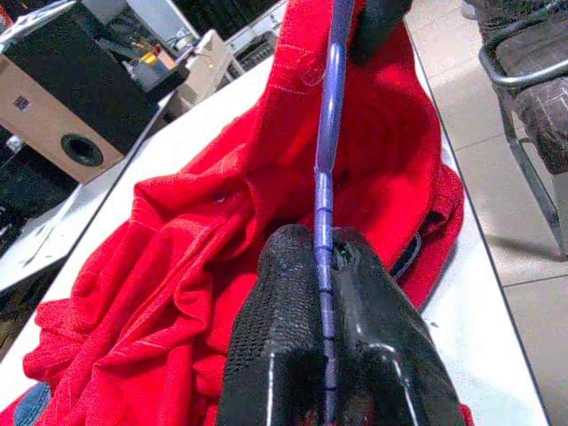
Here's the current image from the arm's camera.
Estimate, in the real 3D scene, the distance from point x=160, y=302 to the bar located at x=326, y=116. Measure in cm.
~14.2 centimetres

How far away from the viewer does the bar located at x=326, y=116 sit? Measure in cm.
~9.2 centimetres

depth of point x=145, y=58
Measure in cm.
~121.6 centimetres

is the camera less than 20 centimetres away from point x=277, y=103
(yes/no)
Yes

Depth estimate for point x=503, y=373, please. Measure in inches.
~7.1 inches

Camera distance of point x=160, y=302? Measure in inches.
~7.4 inches

